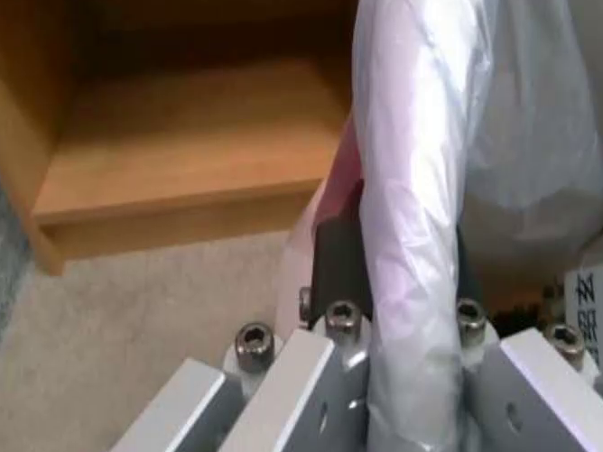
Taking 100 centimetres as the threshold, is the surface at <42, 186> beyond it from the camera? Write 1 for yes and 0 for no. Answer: 0
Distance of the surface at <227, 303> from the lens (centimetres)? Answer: That's 49.2 centimetres.
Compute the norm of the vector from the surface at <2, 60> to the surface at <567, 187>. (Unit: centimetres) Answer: approx 48.9 centimetres
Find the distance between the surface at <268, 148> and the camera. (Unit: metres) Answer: It's about 0.519 metres away.
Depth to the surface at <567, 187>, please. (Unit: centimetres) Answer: I'd say 18.1 centimetres.
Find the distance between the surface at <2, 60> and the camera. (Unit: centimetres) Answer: Estimated at 44.1 centimetres.
